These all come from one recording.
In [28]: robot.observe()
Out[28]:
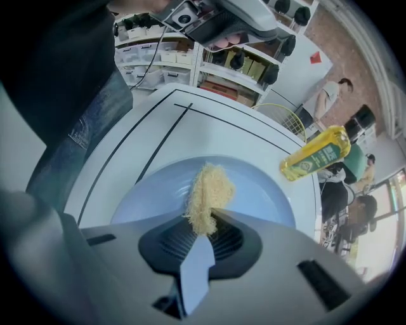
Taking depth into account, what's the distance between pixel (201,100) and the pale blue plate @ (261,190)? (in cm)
26.0 cm
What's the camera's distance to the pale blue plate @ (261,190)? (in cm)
13.6 cm
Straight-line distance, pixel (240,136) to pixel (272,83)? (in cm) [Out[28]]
132.2 cm
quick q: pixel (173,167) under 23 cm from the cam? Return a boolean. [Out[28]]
true
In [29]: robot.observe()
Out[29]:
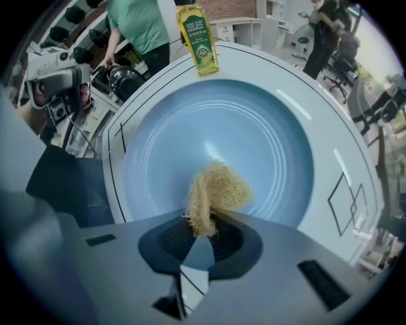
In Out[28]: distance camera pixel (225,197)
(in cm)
12.2 cm
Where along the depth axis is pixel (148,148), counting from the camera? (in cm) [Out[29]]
15.3 cm
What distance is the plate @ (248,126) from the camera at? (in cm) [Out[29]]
11.5 cm
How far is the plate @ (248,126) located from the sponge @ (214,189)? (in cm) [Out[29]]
9.2 cm
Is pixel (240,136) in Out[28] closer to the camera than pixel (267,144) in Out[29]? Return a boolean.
false
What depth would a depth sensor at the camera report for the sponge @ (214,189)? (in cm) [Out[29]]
11.2 cm
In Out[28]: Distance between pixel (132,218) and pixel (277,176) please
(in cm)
26.4 cm
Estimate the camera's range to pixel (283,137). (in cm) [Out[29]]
9.0 cm
